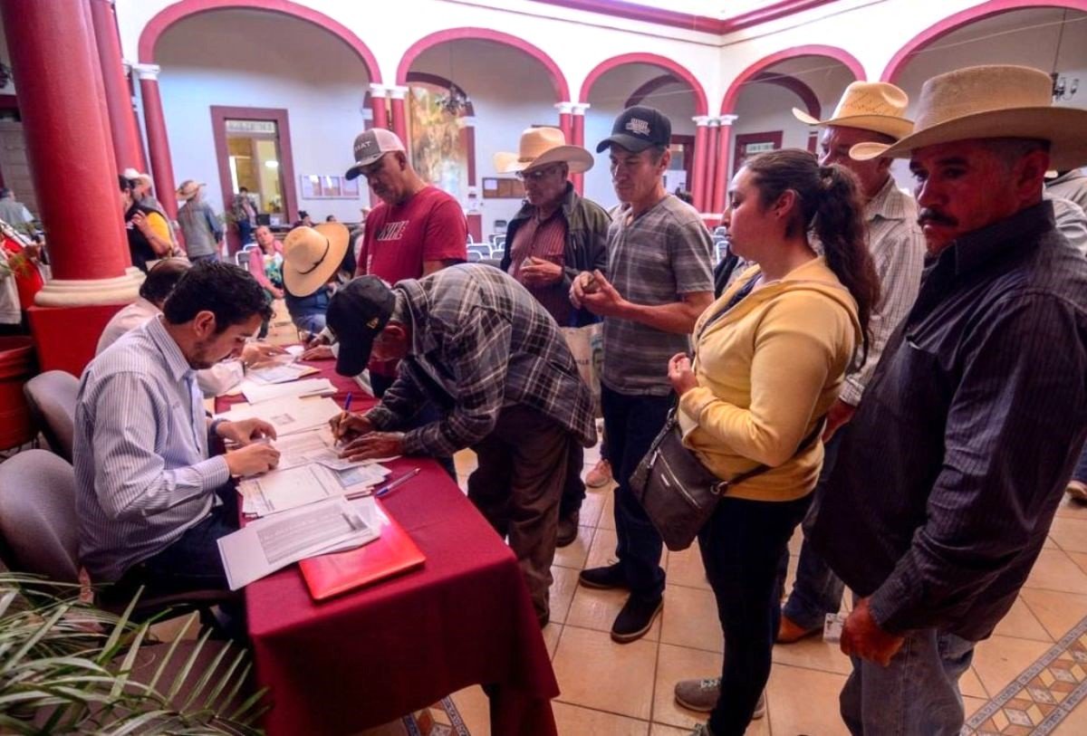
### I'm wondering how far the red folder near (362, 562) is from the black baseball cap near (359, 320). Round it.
~0.5 meters.

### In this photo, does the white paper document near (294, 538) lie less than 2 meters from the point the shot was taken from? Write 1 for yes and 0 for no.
1

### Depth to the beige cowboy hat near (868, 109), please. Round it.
~1.8 meters.

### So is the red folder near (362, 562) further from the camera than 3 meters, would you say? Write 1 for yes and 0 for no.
0

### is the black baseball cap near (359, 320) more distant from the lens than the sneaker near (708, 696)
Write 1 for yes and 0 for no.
0

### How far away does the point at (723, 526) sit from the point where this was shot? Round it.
~1.4 meters.

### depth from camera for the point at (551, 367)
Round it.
~1.7 meters.

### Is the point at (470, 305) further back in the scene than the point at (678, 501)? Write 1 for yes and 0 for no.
1

